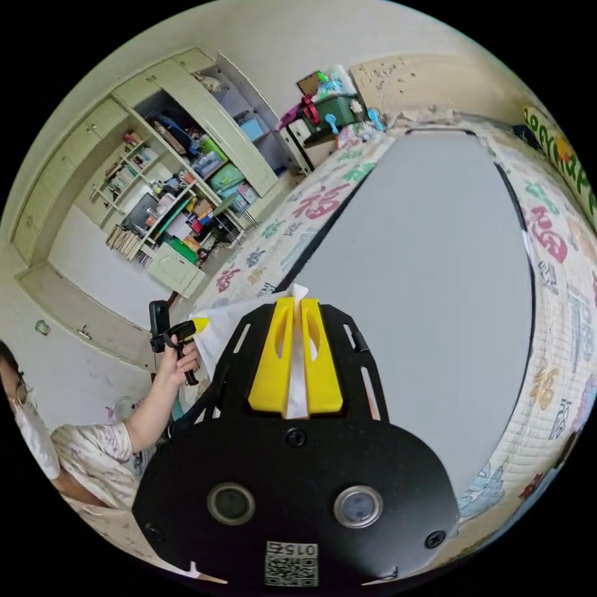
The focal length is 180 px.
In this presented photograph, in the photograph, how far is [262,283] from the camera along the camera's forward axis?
0.470 m

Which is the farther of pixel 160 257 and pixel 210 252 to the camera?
pixel 210 252

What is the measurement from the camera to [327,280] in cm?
34.1

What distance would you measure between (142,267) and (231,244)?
1389mm

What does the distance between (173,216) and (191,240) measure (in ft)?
1.474

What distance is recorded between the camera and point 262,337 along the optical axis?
8.8 cm

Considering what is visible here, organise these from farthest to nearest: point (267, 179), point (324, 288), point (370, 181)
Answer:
point (267, 179) → point (370, 181) → point (324, 288)

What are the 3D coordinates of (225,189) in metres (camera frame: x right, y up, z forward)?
(-0.919, 1.411, 1.802)

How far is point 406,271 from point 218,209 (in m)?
1.873

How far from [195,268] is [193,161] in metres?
1.319

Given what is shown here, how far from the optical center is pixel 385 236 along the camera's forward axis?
315mm

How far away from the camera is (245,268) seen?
576 millimetres

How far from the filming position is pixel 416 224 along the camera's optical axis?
0.286m

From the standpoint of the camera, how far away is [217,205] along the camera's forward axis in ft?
5.923

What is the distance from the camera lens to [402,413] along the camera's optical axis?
16.6 cm

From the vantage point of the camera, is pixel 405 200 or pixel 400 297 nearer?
pixel 400 297

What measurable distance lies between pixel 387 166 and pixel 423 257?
46.3 cm

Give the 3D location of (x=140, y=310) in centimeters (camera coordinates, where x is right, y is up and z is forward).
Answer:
(-242.5, -9.5, 203.9)

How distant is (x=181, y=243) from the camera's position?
72.12 inches

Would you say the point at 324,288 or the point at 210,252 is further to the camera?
the point at 210,252

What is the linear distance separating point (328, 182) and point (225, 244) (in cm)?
186.9

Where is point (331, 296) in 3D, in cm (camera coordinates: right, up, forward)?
(5.7, 1.4, 31.7)

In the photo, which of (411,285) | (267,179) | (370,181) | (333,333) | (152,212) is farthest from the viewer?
(267,179)
